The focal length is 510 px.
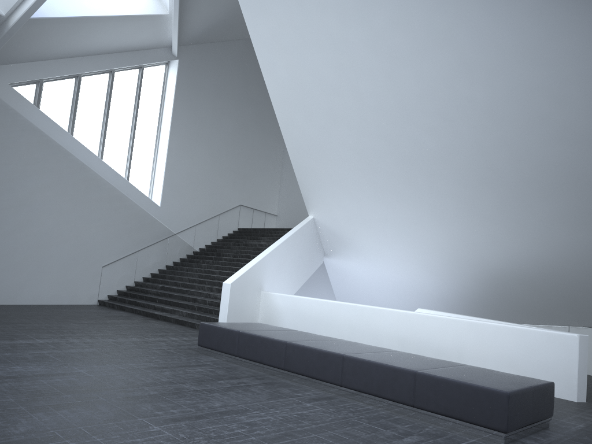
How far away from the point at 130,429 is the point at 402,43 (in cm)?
830

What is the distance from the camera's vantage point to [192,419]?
5363 millimetres

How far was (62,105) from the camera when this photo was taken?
16.4m

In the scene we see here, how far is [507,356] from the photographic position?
9273 mm

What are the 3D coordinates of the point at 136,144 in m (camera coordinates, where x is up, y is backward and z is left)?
(2.91, -19.21, 5.97)

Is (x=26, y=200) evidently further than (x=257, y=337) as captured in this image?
Yes

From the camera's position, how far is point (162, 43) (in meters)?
19.0

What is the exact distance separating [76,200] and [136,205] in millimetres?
2546

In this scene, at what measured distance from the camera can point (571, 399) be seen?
333 inches

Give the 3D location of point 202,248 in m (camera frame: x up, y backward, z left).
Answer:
(-1.10, -21.47, 3.93)

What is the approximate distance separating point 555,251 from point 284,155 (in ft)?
58.8

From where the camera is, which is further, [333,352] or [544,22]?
[544,22]

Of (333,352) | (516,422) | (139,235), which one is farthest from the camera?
(139,235)

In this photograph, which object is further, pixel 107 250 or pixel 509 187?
pixel 107 250

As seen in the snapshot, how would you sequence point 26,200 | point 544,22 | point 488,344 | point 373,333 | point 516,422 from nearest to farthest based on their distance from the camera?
point 516,422 < point 544,22 < point 488,344 < point 373,333 < point 26,200

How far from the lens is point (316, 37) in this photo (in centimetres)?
1150

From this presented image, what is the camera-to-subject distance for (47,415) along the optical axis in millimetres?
5007

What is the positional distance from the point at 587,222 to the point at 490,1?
15.4 feet

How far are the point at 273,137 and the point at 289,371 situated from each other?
19839mm

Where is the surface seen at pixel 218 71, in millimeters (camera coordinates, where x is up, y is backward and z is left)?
(6549, -22381, 3369)

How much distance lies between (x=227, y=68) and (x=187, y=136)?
422 cm

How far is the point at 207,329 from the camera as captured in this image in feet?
30.8

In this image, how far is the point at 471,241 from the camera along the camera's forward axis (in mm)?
12823
